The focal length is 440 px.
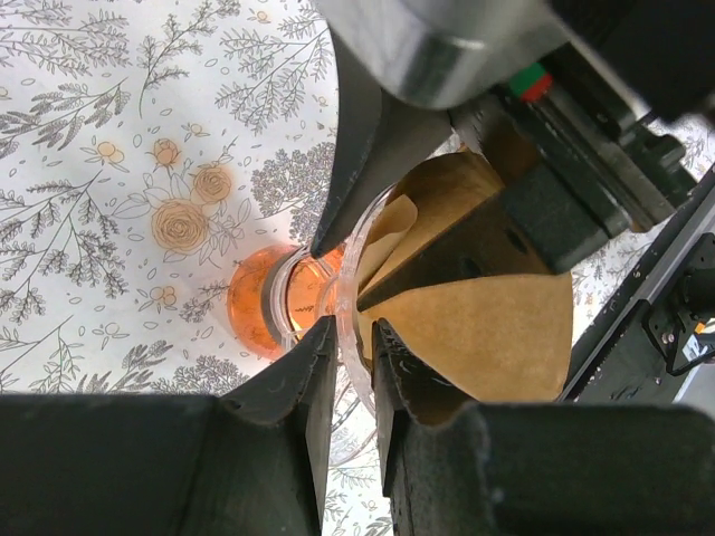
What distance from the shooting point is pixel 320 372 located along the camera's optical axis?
0.096 metres

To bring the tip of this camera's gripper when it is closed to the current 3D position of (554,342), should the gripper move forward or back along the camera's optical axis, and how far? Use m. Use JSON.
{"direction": "forward", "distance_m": 0.020}

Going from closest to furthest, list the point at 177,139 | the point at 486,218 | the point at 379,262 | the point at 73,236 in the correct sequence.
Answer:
the point at 486,218 < the point at 379,262 < the point at 73,236 < the point at 177,139

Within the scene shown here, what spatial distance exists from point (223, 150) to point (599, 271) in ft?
1.416

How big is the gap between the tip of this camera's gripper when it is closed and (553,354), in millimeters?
81

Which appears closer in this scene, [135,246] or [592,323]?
[135,246]

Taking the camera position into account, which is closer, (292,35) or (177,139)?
(177,139)

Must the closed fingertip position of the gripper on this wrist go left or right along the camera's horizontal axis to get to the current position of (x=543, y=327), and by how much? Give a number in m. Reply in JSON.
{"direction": "right", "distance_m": 0.075}

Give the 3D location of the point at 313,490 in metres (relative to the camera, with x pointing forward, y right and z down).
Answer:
(0.076, -0.008, 0.039)

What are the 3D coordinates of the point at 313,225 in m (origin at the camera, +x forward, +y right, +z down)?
(0.364, -0.038, -0.039)

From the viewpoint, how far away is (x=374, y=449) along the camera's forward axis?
0.368 meters

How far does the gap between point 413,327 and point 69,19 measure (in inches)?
12.86

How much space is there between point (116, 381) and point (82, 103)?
0.194 metres

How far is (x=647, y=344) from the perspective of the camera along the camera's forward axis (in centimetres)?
52.5

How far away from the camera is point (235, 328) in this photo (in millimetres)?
329

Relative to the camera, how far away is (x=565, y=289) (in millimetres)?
173

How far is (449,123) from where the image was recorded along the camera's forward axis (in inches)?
6.24

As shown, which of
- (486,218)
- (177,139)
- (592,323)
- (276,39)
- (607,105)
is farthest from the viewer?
(592,323)

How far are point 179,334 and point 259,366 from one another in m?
0.064

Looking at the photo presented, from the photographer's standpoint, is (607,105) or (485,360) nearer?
(607,105)

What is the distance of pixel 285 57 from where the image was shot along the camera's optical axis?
36.7 centimetres

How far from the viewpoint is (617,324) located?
0.523m

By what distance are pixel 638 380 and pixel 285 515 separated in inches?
22.60

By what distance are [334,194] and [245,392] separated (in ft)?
0.292

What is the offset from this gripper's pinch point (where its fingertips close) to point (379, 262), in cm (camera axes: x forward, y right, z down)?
(0.7, 0.9, -2.3)

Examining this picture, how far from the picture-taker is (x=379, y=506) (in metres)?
0.365

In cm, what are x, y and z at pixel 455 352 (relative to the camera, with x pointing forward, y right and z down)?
(17.3, 3.8, 3.2)
